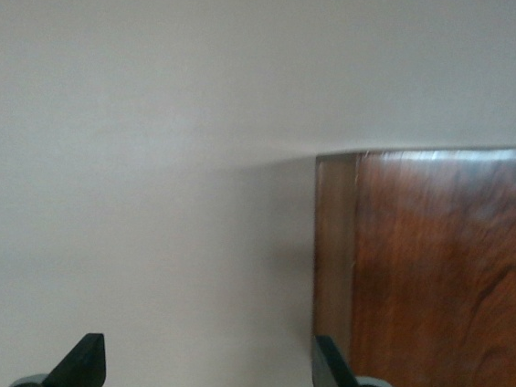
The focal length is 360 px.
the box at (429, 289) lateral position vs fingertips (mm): right: 214
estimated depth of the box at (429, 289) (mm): 361
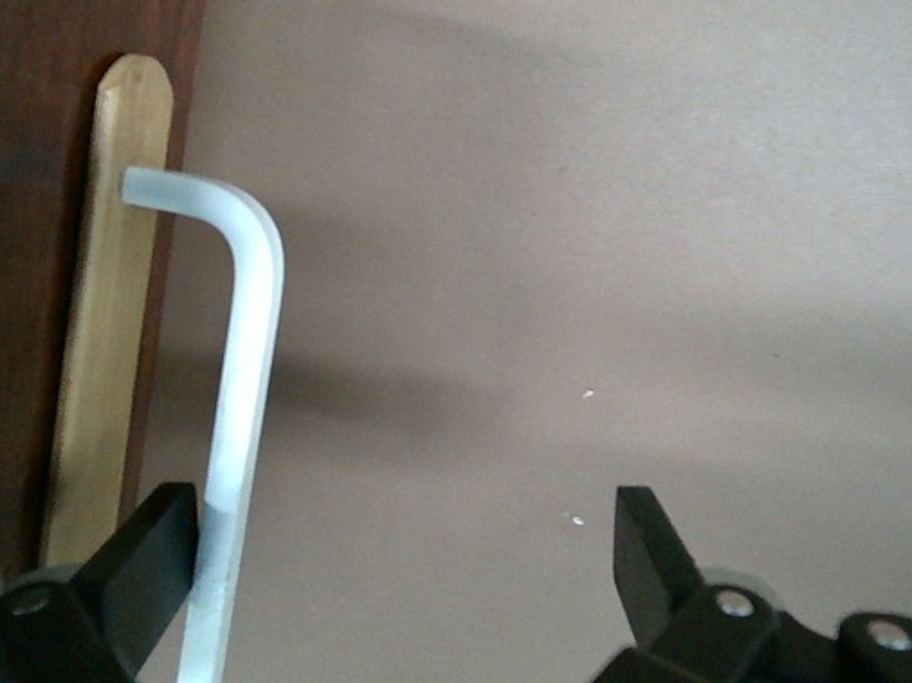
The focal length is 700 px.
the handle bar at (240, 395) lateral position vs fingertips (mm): left: 32
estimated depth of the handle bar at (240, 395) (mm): 139
